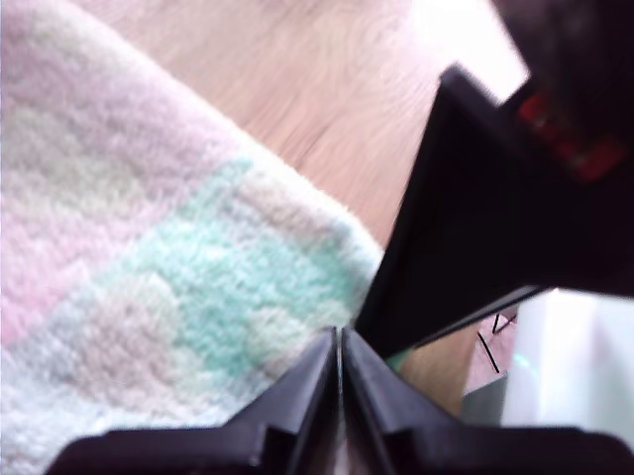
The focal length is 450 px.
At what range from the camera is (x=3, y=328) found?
0.110m

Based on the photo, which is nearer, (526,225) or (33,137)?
(526,225)

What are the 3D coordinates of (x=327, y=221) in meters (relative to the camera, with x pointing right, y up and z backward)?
(0.001, 0.008, -0.156)

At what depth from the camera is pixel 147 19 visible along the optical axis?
0.173 m

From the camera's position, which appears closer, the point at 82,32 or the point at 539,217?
the point at 539,217

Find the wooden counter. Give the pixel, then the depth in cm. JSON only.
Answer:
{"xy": [327, 110], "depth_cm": 19.3}

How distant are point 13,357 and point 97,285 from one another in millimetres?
25

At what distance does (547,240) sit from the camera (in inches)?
3.39

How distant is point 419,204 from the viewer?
0.111m

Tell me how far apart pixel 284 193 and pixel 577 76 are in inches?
4.02

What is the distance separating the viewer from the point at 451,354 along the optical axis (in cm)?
15.9

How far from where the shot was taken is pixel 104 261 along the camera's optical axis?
0.125 m

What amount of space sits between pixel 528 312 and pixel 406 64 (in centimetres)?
13.8

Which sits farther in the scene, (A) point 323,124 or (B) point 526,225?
(A) point 323,124

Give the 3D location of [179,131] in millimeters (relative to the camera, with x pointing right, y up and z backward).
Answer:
(-48, 37, -149)

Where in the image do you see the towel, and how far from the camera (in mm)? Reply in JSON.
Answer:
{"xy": [150, 257], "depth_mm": 133}

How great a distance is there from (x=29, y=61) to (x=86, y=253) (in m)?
0.073

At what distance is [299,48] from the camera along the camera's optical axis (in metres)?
0.205

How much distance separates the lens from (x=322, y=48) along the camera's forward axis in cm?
21.2
